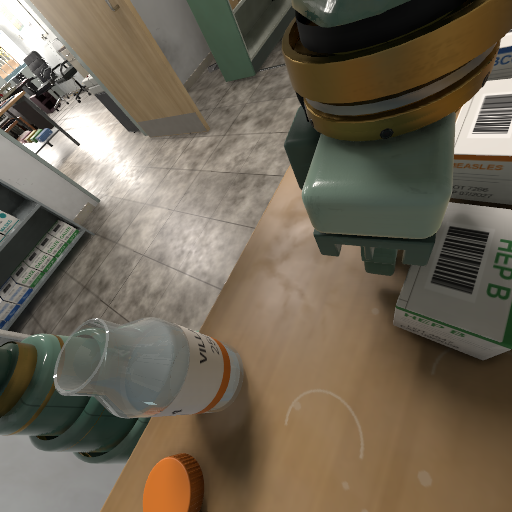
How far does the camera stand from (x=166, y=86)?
192.6 centimetres

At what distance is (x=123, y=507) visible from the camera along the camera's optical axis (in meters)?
0.21

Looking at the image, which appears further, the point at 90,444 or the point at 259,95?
the point at 259,95

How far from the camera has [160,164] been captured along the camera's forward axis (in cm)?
229.0

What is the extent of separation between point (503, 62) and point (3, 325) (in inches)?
110.14

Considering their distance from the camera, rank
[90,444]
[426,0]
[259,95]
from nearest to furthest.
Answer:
[426,0], [90,444], [259,95]

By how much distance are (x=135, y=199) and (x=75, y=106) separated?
5.22 metres

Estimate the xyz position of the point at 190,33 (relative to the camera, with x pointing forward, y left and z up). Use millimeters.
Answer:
(2789, 757, 2571)

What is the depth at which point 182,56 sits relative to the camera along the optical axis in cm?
277.8

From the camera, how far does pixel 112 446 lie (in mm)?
537

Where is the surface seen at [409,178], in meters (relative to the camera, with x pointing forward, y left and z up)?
(0.074, -0.047, 0.024)

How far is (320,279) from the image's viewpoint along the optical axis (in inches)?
9.18

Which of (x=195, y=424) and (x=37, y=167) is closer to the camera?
(x=195, y=424)

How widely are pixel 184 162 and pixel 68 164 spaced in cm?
257.1

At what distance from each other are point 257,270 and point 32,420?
1.650 feet

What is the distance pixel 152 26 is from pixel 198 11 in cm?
77.7

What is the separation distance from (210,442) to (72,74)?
721.1 cm

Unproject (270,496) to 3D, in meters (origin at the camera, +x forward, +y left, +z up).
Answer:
(0.171, -0.010, -0.171)

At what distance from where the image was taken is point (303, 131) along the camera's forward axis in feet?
0.39

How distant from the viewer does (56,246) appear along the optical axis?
199.1 cm

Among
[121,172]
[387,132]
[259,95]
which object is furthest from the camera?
[121,172]

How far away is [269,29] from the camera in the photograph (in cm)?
235.5

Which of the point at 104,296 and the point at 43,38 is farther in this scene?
the point at 43,38
